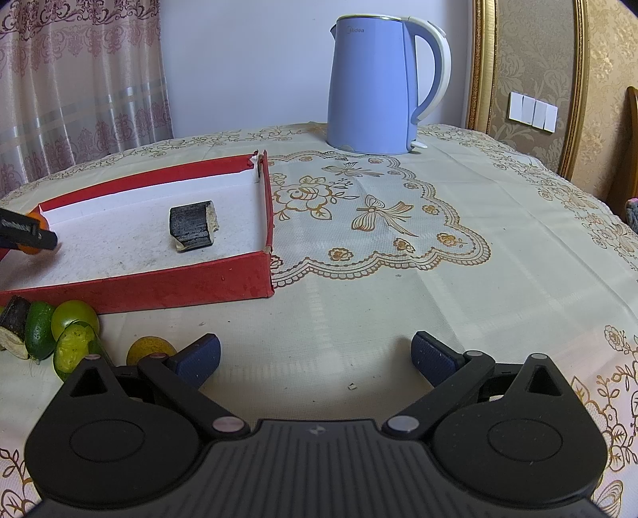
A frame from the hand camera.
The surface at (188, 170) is 0.030 m above the tabletop.
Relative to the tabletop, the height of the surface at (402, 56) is 0.157 m.
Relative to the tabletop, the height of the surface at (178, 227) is 0.027 m.
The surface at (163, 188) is 0.016 m above the tabletop.
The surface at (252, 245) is 0.000 m above the tabletop.
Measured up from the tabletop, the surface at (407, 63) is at 0.146 m.
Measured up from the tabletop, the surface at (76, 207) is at 0.017 m.
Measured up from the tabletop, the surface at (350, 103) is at 0.073 m.
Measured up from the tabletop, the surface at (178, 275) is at 0.029 m.
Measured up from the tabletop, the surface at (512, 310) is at 0.000 m.
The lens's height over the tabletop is 0.131 m.
